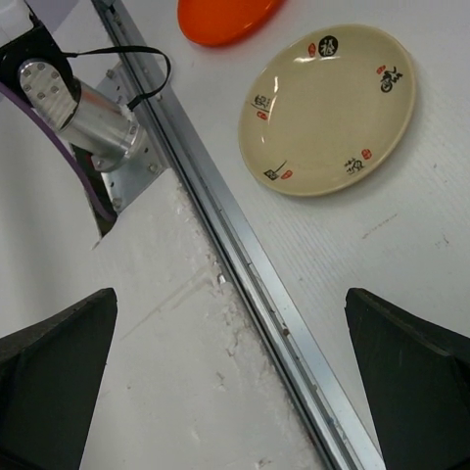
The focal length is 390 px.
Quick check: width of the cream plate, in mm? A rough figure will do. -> 149 millimetres.
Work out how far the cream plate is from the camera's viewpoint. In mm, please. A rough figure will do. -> 323 millimetres.
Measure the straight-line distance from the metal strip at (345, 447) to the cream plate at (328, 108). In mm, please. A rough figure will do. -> 261 millimetres.
